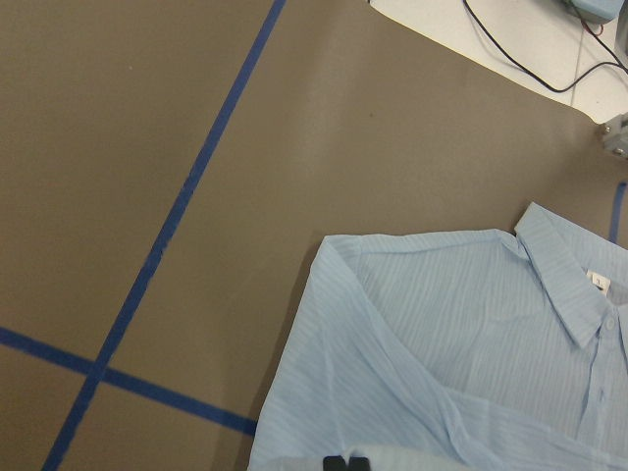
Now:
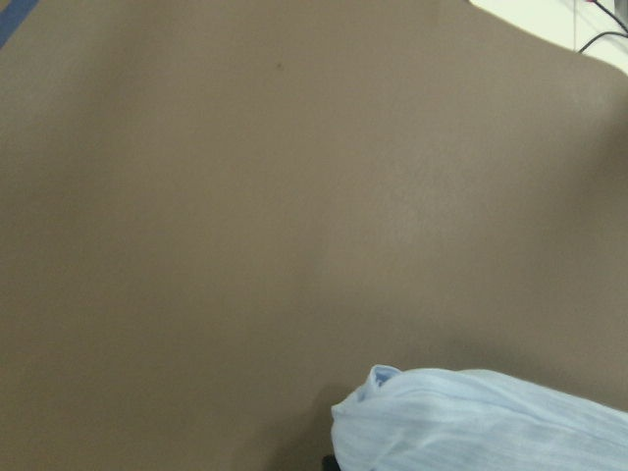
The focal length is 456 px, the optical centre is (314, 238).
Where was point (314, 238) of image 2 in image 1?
[388, 214]
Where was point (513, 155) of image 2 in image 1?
[504, 170]
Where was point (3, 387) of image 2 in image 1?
[255, 272]
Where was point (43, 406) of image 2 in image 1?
[271, 282]
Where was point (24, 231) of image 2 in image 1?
[256, 203]
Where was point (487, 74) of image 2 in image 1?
[494, 117]
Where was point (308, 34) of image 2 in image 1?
[388, 94]
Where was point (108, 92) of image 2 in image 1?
[286, 132]
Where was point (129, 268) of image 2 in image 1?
[301, 224]
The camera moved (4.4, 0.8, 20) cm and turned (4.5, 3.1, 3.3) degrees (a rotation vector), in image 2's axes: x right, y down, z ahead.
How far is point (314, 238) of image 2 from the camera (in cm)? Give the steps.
In image 1: (388, 214)
Lens distortion: small
With the camera's turn undone = (388, 214) rotated by (-4.5, -3.1, -3.3) degrees = (362, 246)
Shift in x = 362 - 314 = 48 px
Pixels from centre = 362 - 314 = 48 px
Depth = (focal length * move right - pixels from centre * move ahead) / shift = (456 * 4.4 - 48 * 20) / 48 = (2006.4 - 960) / 48 = 1046.4 / 48 = 21.8 cm
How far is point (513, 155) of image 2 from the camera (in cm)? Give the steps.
In image 1: (504, 170)
Lens distortion: small
With the camera's turn undone = (504, 170) rotated by (-4.5, -3.1, -3.3) degrees = (471, 197)
Shift in x = 471 - 513 = -42 px
Pixels from centre = 471 - 314 = 157 px
Depth = (focal length * move right - pixels from centre * move ahead) / shift = (456 * 4.4 - 157 * 20) / (-42) = (2006.4 - 3140) / (-42) = -1133.6 / (-42) = 27.0 cm
